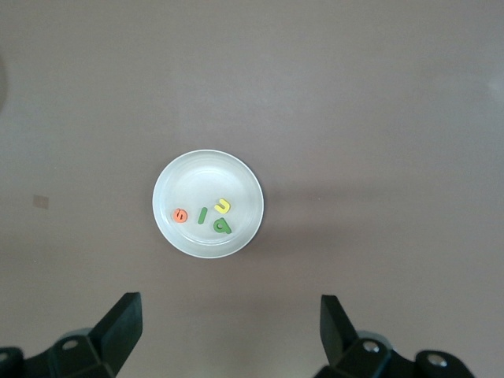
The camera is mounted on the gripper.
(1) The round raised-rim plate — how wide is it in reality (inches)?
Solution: Best guess: 7.8 inches.
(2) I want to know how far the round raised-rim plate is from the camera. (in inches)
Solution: Roughly 21.9 inches.
